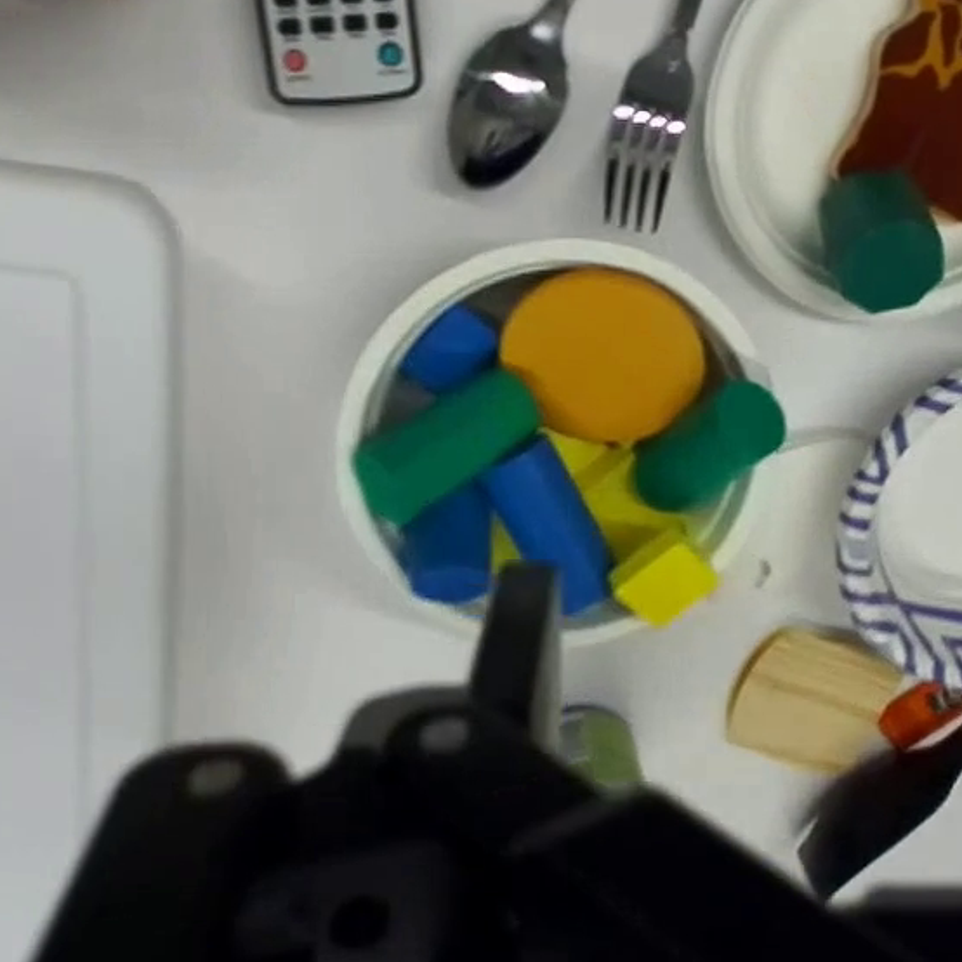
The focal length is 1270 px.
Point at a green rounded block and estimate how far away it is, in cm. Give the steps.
Pixel: (693, 459)
Opposite edges: (683, 415), (732, 482)
Size in pixels = √((732 − 683)² + (482 − 415)²) = 83 px
Actual size ≈ 2.9 cm
Depth = focal length × actual size / size in pixels = 1270 × 2.9 / 83 = 44.4 cm
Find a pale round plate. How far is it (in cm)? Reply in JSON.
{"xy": [825, 4], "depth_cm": 45.6}
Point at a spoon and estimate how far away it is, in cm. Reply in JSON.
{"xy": [507, 103], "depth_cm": 43.2}
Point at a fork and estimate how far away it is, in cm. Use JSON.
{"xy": [646, 129], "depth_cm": 45.7}
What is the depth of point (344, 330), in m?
0.472
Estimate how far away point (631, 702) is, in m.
0.551
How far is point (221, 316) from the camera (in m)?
0.463
